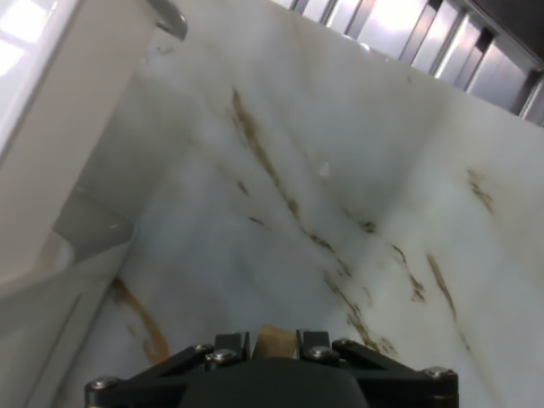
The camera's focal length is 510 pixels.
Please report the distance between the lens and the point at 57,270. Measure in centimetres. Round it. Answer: 26cm from the camera.
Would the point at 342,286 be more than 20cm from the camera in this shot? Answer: Yes
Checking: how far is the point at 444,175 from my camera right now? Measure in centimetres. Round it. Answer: Roughly 34cm.
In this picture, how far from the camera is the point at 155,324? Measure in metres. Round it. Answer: 0.37m.
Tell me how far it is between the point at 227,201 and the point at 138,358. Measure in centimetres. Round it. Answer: roughly 13cm
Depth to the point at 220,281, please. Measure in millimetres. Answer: 359mm from the camera.
